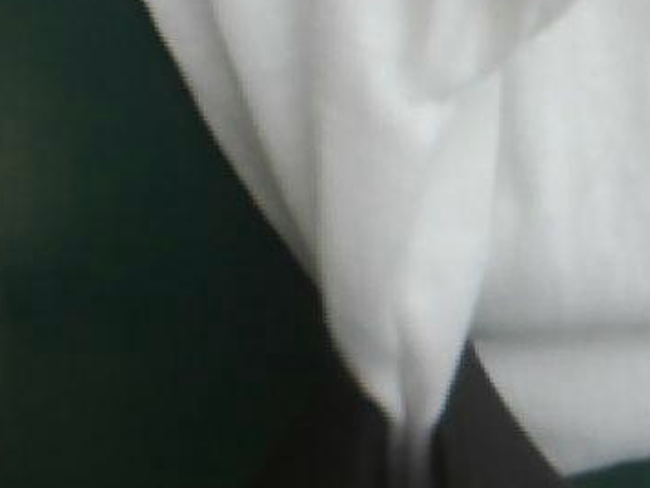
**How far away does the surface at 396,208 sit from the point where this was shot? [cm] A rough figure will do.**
11 cm

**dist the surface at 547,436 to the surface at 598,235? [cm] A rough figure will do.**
3 cm

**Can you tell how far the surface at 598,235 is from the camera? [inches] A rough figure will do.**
4 in

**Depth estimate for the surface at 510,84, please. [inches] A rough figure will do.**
4 in

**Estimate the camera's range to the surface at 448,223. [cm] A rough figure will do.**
11 cm

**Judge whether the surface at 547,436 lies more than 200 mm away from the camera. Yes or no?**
no

